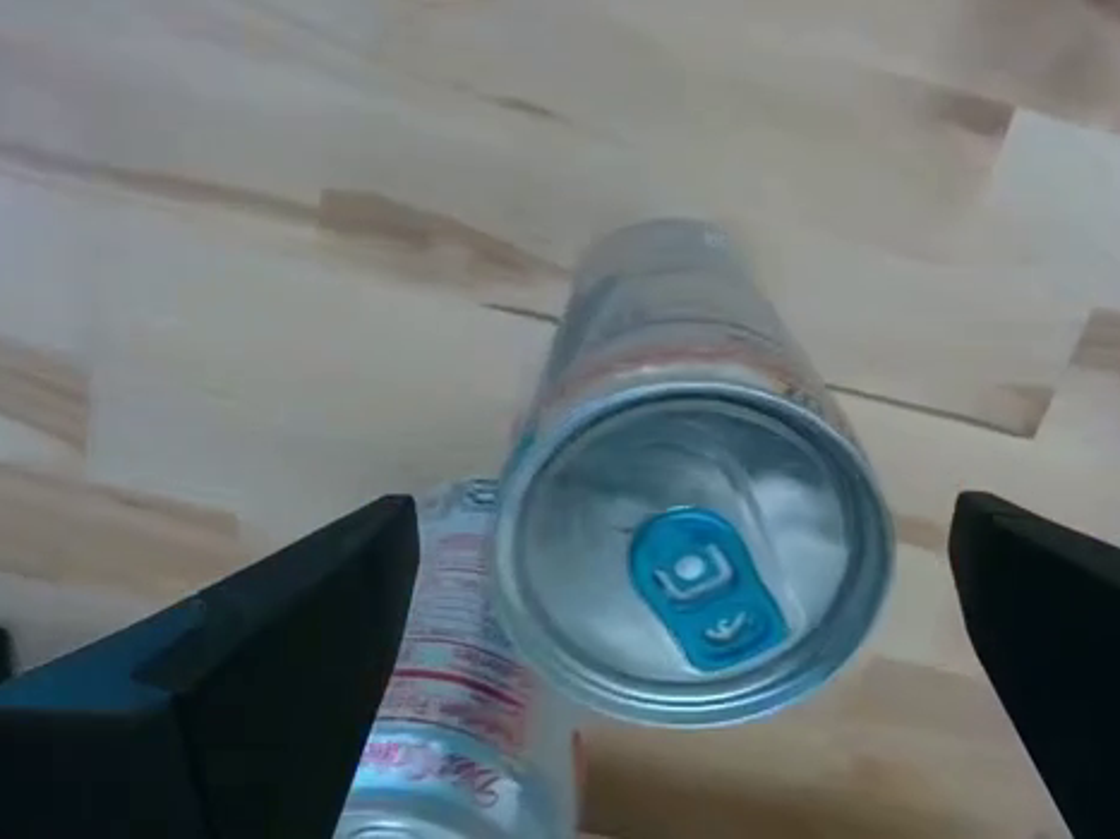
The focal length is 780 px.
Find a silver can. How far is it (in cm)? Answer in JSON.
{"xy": [694, 538], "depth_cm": 9.8}
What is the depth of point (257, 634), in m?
0.068
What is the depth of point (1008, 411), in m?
0.236
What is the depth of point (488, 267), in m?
0.224
